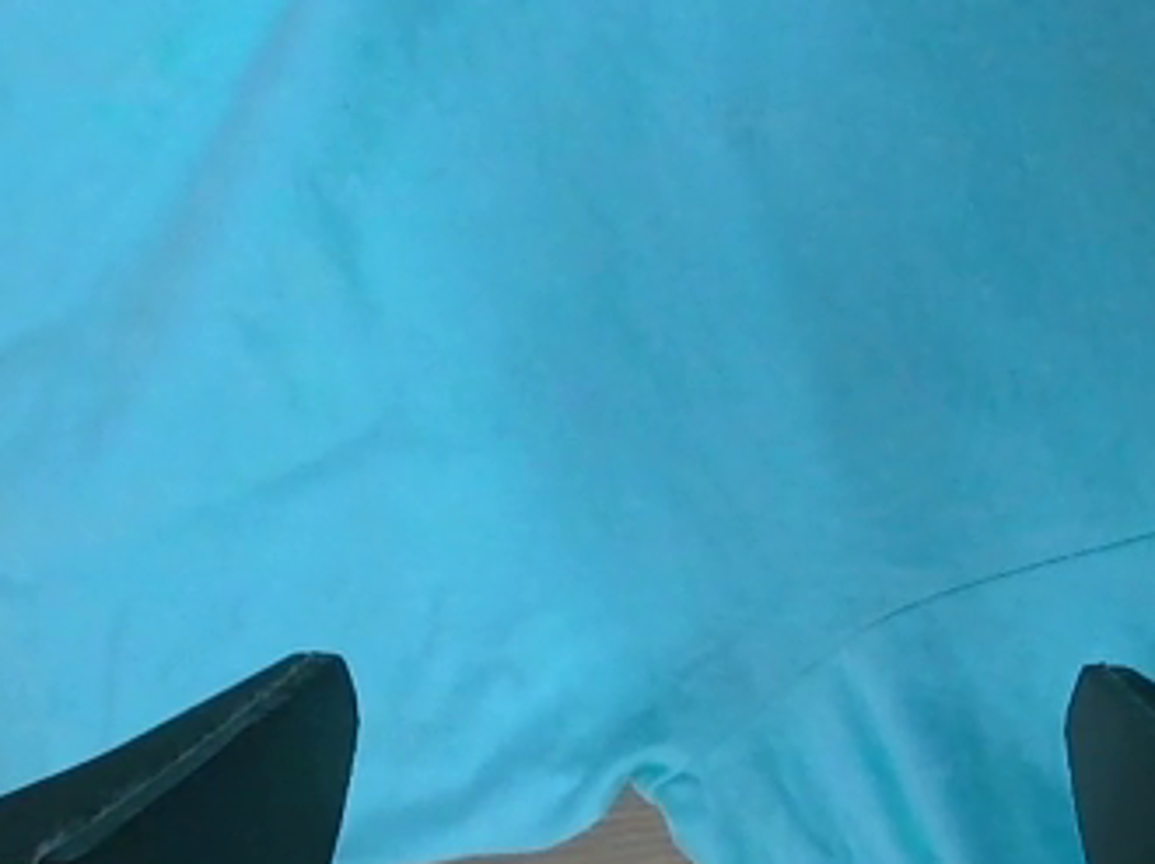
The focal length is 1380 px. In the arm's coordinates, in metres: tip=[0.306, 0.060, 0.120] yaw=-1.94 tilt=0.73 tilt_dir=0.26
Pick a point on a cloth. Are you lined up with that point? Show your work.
Cloth: at (733, 229)
Where the gripper would land if lowered straight down: (996, 467)
Error right in the image: about -0.050 m
Error up in the image: about 0.038 m
Image right, in the arm's axes = (cos(yaw), sin(yaw)) = (cos(-1.94), sin(-1.94)) = (-0.361, -0.933)
Image up, in the arm's axes = (-sin(yaw), cos(yaw)) = (0.933, -0.361)
Move = error right * image right + error up * image up = -0.050 * (-0.361, -0.933) + 0.038 * (0.933, -0.361) = (0.054, 0.033) m
Goal = tip + move = (0.306, 0.060) + (0.054, 0.033) = (0.360, 0.093) m
Distance to move = sqrt(0.054^2 + 0.033^2) = 0.063 m
Lined up (within 0.02 m)? 0.063 >= 0.02, so no
